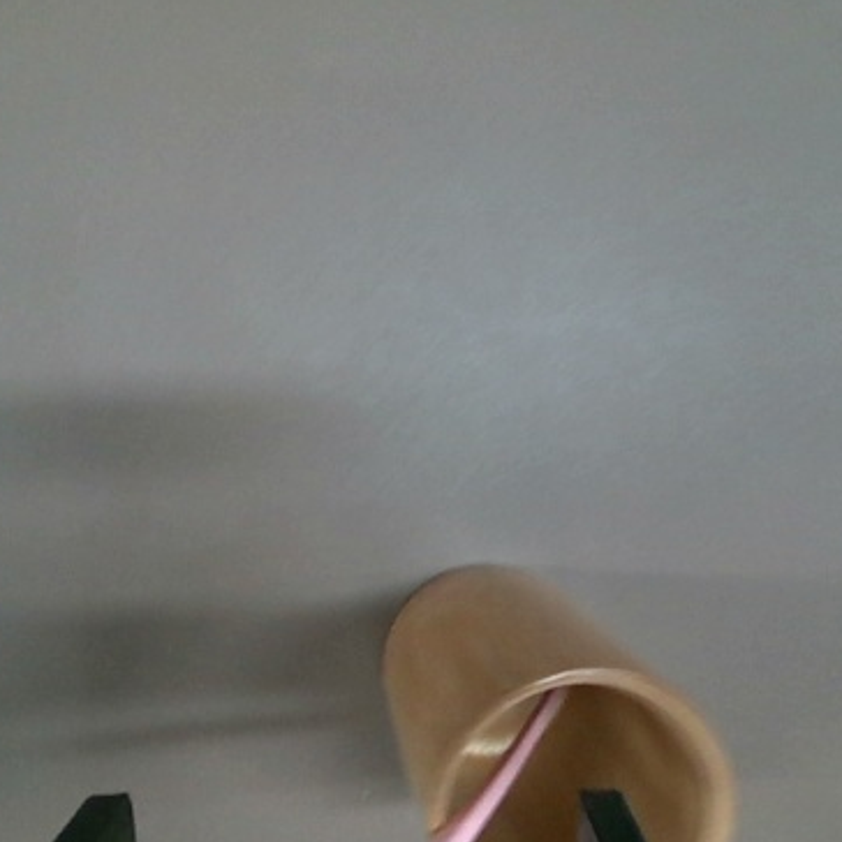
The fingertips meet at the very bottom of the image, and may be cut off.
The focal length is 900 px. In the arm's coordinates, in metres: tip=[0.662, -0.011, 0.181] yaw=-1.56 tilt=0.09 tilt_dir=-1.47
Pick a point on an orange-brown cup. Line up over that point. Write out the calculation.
Orange-brown cup: pixel (484, 639)
Spot straight below the gripper: (339, 601)
Error right in the image ≈ 0.041 m
Error up in the image ≈ 0.007 m, after correcting for the viewing angle (in raw pixels, the point is below the landing spot)
Image right, in the arm's axes = (cos(yaw), sin(yaw)) = (cos(-1.56), sin(-1.56)) = (0.011, -1.000)
Image up, in the arm's axes = (-sin(yaw), cos(yaw)) = (1.000, 0.011)
Move = error right * image right + error up * image up = 0.041 * (0.011, -1.000) + 0.007 * (1.000, 0.011) = (0.007, -0.041) m
New position = tip + move = (0.662, -0.011) + (0.007, -0.041) = (0.669, -0.052) m
Length of the move = sqrt(0.007^2 + (-0.041)^2) = 0.042 m
Lined up before moving (within 0.02 m)? 0.042 >= 0.02, so no
